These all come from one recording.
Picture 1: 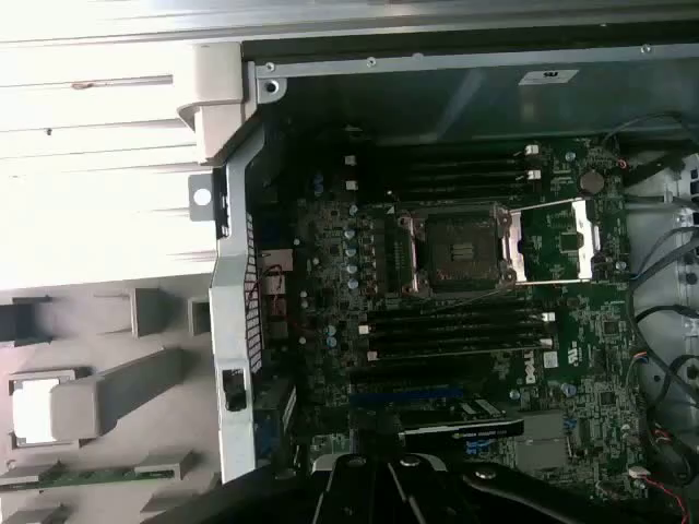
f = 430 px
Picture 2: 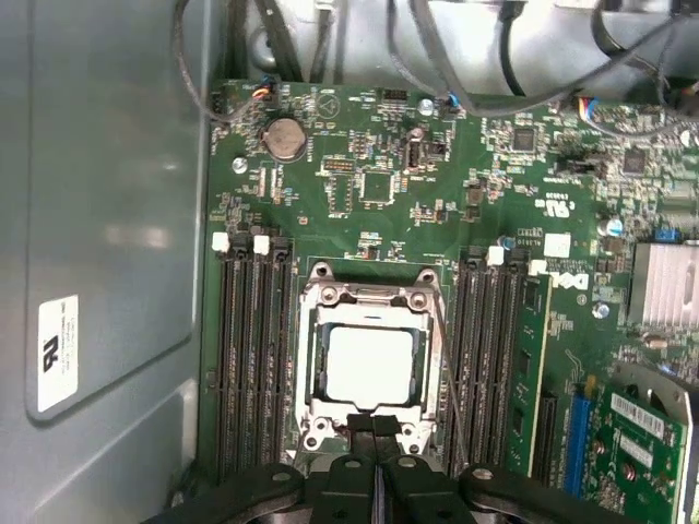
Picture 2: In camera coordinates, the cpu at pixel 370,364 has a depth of twenty-three centimetres.
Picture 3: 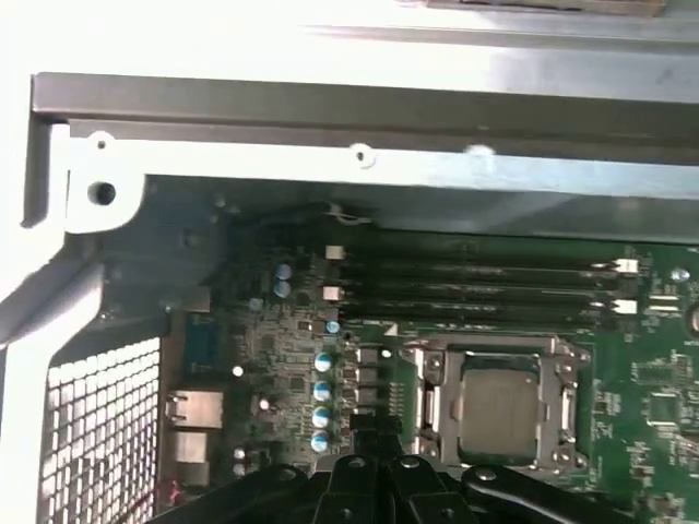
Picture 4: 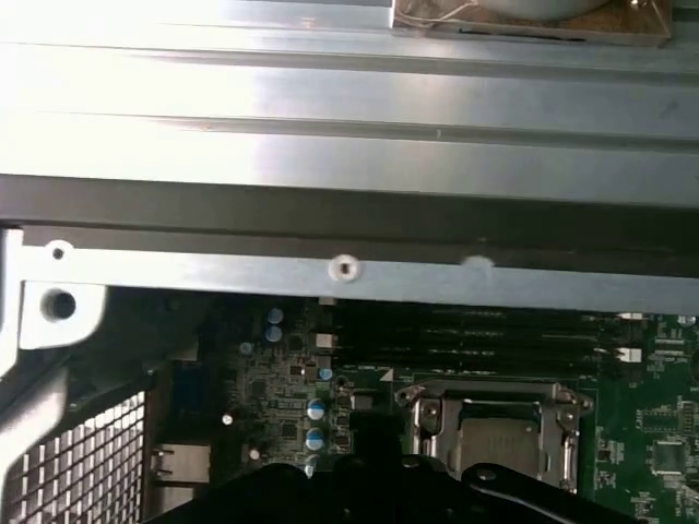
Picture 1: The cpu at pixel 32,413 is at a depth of thirty-four centimetres.
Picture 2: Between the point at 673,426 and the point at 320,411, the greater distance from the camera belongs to the point at 320,411.
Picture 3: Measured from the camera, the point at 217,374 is twenty-two centimetres away.
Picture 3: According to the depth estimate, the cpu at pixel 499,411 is twenty-two centimetres from the camera.
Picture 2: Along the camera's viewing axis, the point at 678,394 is seventeen centimetres out.
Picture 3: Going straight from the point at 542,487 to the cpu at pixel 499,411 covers thirteen centimetres.
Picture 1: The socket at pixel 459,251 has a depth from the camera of thirty-six centimetres.
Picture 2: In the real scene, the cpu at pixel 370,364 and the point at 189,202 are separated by twelve centimetres, point to point.
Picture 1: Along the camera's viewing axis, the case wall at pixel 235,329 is twenty centimetres out.
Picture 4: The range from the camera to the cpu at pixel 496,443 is twenty-two centimetres.
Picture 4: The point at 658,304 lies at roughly eight centimetres from the camera.
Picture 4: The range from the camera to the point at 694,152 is twenty-five centimetres.
